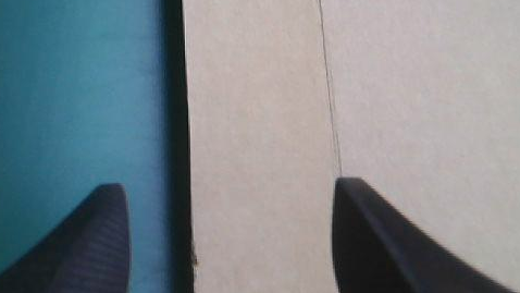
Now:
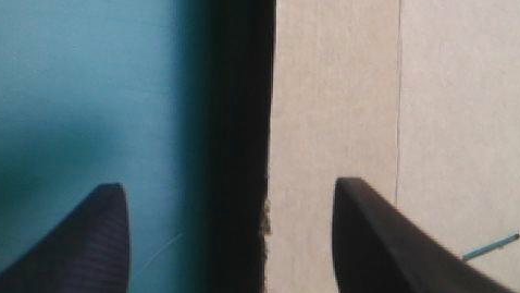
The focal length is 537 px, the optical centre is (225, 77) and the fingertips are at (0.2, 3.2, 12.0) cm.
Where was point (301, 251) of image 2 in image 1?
[229, 280]
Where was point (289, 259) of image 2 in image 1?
[218, 285]
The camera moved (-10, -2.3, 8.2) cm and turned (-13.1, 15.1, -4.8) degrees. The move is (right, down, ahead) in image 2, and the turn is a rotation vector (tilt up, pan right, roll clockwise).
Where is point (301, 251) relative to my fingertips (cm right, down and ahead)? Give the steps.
Match in image 1: (229, 280)
Lens distortion: small
Corrected for the turn = (229, 280) rotated by (13.1, -15.1, 4.8) degrees = (76, 147)
Parallax in x = 76 - 301 = -225 px
Pixels from centre = 76 - 225 = -149 px
Depth = (focal length · move right - pixels from centre · move ahead) / parallax = (537 · (-10) - (-149) · 8.2) / (-225) = (-5370 - (-1221.8)) / (-225) = -4148.2 / (-225) = 18.4 cm
Right of the camera = (x - centre x) · depth / focal length = (301 - 225) · 18.4 / 537 = 2.6 cm
Down from the camera = (y - centre y) · depth / focal length = (251 - 77) · 18.4 / 537 = 6.0 cm
Offset = (right, down, depth) - fingertips = (2.6, 6.0, 18.4) - (0.2, 3.2, 12.0) = (2.4, 2.8, 6.4) cm
Would closing now pinch that exact spot? no
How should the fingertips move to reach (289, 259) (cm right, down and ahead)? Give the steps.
Match in image 1: (218, 285)
Lens distortion: small
Corrected for the turn = (218, 285) rotated by (13.1, -15.1, 4.8) degrees = (65, 151)
Parallax in x = 65 - 289 = -224 px
Pixels from centre = 65 - 225 = -160 px
Depth = (focal length · move right - pixels from centre · move ahead) / parallax = (537 · (-10) - (-160) · 8.2) / (-224) = (-5370 - (-1312)) / (-224) = -4058 / (-224) = 18.1 cm
Right of the camera = (x - centre x) · depth / focal length = (289 - 225) · 18.1 / 537 = 2.2 cm
Down from the camera = (y - centre y) · depth / focal length = (259 - 77) · 18.1 / 537 = 6.1 cm
Offset = (right, down, depth) - fingertips = (2.2, 6.1, 18.1) - (0.2, 3.2, 12.0) = (2.0, 2.9, 6.1) cm
Would closing now pinch that exact spot? no
